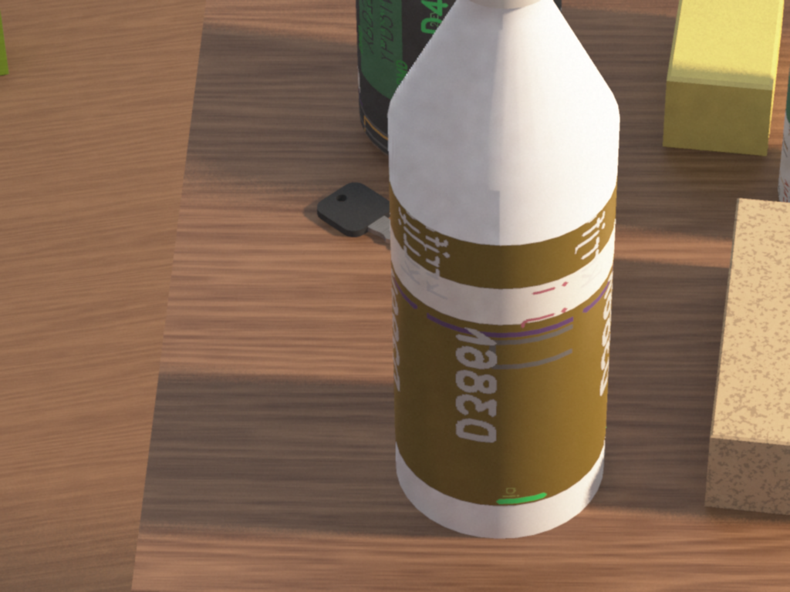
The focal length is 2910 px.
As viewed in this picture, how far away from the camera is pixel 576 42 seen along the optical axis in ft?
2.747

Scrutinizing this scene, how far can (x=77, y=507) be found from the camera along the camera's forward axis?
1.967 metres

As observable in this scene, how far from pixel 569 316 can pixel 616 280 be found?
0.149m

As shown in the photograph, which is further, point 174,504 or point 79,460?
point 79,460

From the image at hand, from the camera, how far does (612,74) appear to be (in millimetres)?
1102

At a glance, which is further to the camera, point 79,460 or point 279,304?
point 79,460

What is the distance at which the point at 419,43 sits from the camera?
3.336ft

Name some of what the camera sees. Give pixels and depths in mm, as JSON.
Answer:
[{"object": "block", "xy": [723, 75], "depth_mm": 1047}]

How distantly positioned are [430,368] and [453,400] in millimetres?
13

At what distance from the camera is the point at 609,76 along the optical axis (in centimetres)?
110.1

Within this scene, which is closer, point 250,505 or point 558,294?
point 558,294

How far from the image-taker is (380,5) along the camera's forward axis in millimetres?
1017

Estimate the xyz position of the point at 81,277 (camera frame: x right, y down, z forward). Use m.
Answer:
(-0.231, -0.013, 2.139)

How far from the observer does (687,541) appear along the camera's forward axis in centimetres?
92.4

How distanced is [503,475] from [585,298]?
0.230 ft

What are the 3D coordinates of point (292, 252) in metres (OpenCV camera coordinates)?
(-0.036, -0.015, 1.030)

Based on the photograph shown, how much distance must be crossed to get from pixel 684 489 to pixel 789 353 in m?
0.055

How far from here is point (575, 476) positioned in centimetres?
92.0
